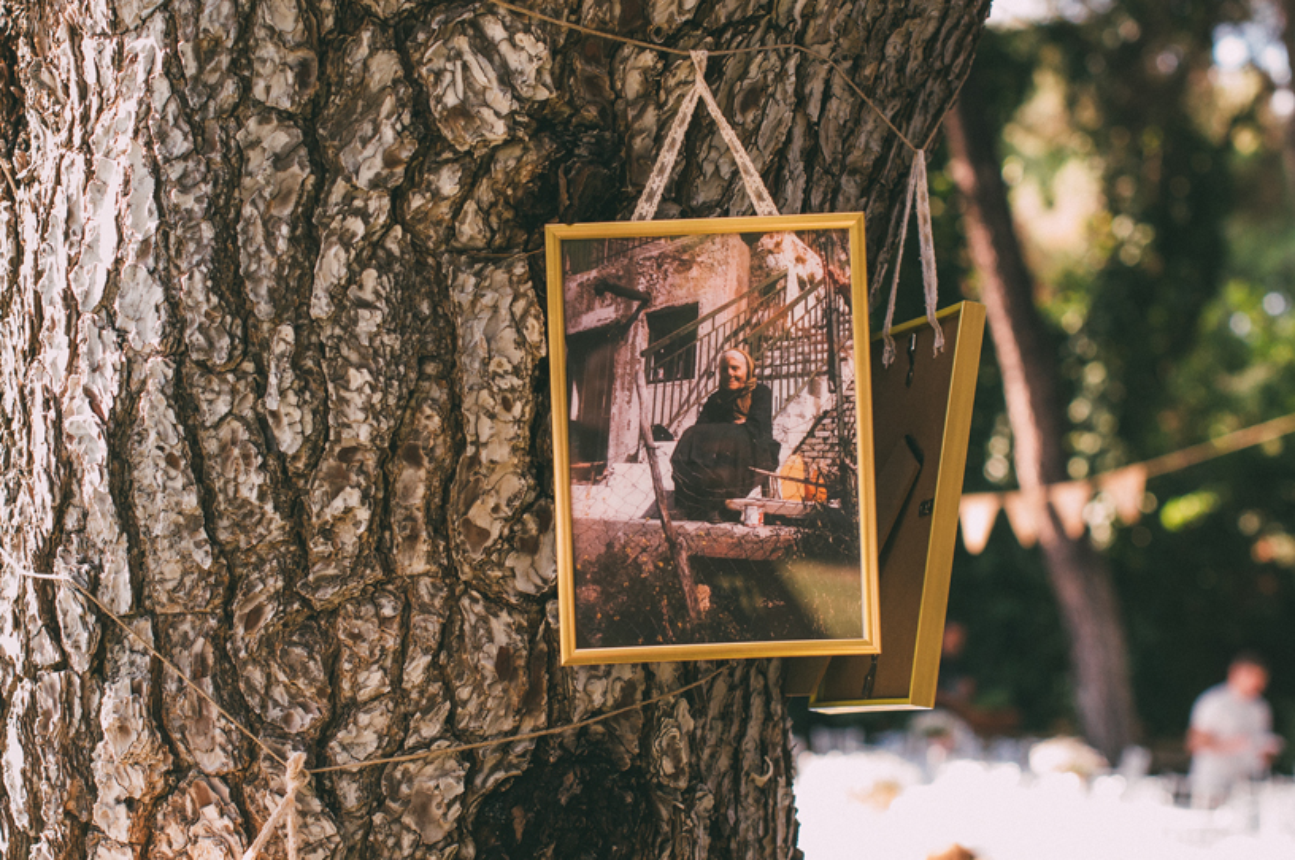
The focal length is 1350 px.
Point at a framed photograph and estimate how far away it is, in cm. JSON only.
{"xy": [711, 440], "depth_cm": 97.4}
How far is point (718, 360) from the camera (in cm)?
97.4
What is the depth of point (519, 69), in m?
1.003
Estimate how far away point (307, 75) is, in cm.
101.4
